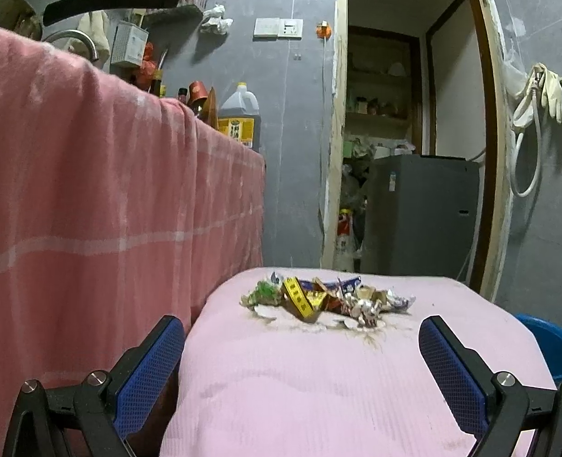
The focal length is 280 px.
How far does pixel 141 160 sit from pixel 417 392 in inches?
11.80

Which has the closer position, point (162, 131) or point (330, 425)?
point (330, 425)

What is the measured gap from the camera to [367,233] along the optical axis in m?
1.716

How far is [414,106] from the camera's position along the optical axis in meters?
1.946

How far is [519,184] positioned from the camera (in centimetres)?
81.2

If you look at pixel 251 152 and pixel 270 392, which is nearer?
pixel 270 392

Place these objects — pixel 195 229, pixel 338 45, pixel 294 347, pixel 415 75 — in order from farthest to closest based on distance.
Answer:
pixel 415 75
pixel 338 45
pixel 195 229
pixel 294 347

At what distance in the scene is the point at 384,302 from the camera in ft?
1.179

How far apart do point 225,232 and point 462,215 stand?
4.218 ft

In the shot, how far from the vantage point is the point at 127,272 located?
19.6cm

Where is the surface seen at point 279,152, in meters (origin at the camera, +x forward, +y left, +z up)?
(0.899, 0.008, 0.250)

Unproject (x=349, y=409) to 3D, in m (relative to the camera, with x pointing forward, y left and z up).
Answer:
(0.185, -0.053, -0.144)

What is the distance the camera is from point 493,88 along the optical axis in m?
0.831

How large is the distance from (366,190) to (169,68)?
140.4 centimetres

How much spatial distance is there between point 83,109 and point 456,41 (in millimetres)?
2113

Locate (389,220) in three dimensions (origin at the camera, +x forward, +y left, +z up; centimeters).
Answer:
(136.2, -55.3, 4.6)

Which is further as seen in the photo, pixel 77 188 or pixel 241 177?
pixel 241 177

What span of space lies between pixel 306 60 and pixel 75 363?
3.276 ft

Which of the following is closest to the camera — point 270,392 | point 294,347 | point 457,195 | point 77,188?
point 77,188

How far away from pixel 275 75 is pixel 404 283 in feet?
2.539

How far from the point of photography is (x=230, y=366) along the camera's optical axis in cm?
23.9

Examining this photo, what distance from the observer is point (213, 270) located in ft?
1.468

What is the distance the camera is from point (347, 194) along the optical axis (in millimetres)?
1912
